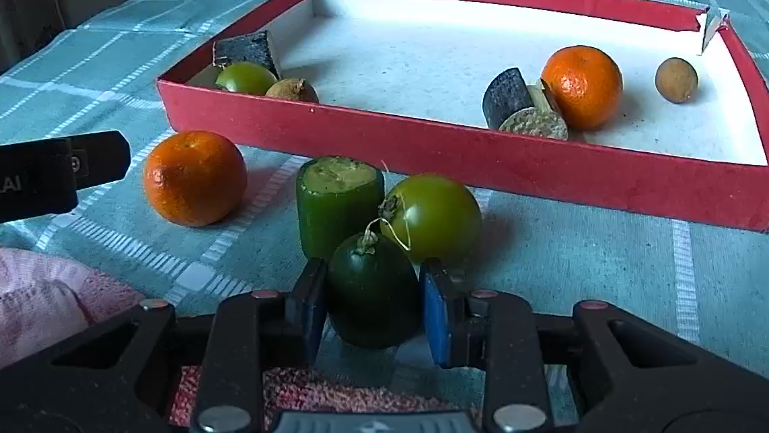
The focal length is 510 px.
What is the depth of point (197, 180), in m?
0.194
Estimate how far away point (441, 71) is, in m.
0.305
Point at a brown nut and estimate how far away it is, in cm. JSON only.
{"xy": [675, 79], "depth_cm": 24.8}
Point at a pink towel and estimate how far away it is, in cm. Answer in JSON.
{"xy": [28, 302], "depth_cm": 15.7}
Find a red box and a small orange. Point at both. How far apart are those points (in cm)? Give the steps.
Red box: pixel (675, 186), depth ≈ 17.7 cm
Small orange: pixel (196, 174), depth ≈ 19.4 cm
Offset across the image ≈ 19.3 cm
Depth offset = 19.4 - 17.7 = 1.7 cm
Distance = √(offset across the image² + depth offset²) = √(19.3² + 1.7²) = 19.4 cm
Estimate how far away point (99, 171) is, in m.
0.159
